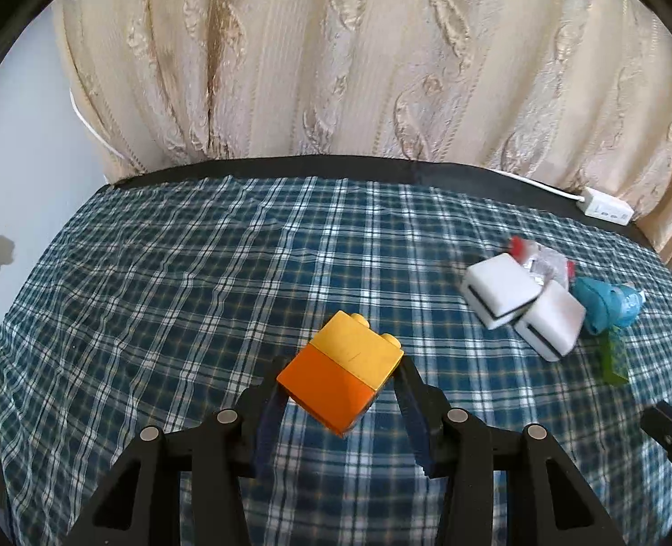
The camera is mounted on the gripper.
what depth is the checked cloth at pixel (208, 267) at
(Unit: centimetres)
22.6 cm.
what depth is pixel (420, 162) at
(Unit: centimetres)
36.5 cm.
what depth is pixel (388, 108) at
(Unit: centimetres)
31.5 cm.
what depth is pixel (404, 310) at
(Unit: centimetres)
19.5 cm.
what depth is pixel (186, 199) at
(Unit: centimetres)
30.6 cm.
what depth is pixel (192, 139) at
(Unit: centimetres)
33.3 cm.
